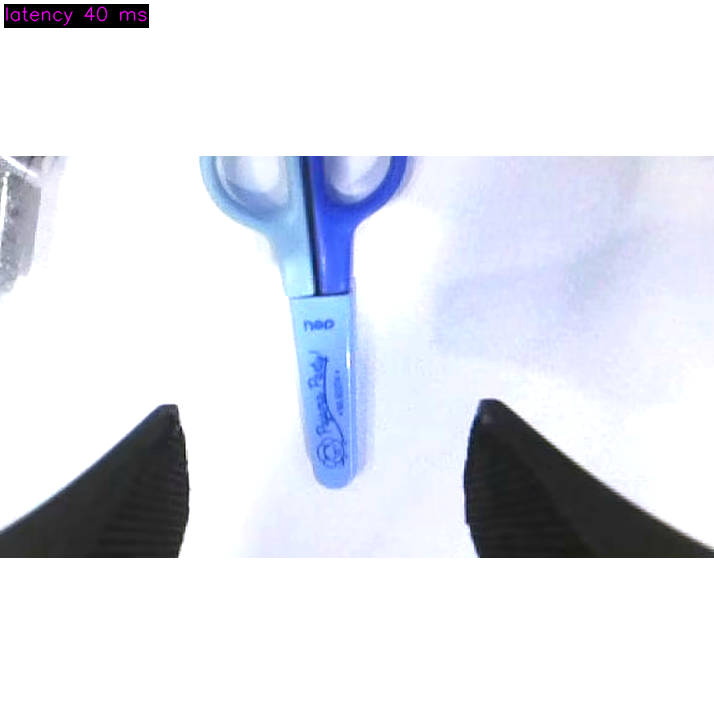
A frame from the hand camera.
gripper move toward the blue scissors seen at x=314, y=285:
left: 0.0in, up: 0.2in, forward: 2.2in
